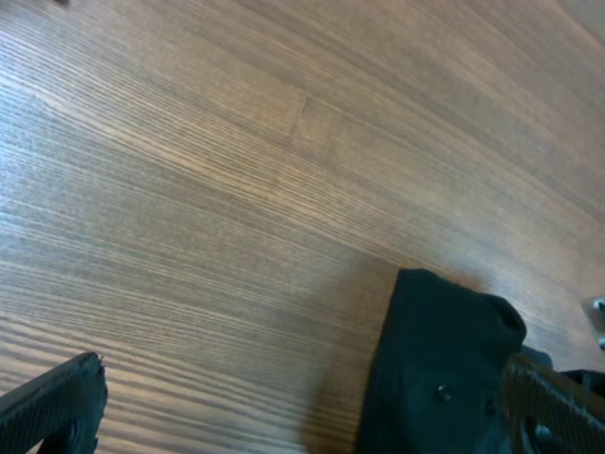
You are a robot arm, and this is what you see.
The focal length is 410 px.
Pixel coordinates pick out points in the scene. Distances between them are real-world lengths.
From the spot at pixel (x=572, y=261) to the spot at pixel (x=402, y=178) it is 249 mm.
The nearer to the camera, of the spot at pixel (x=504, y=147) and the spot at pixel (x=402, y=178), is the spot at pixel (x=402, y=178).
The distance from the camera to the spot at pixel (x=490, y=184) is 413 mm.
Taking depth into account, the spot at pixel (x=163, y=383) and the spot at pixel (x=504, y=147) are 390 mm apart.
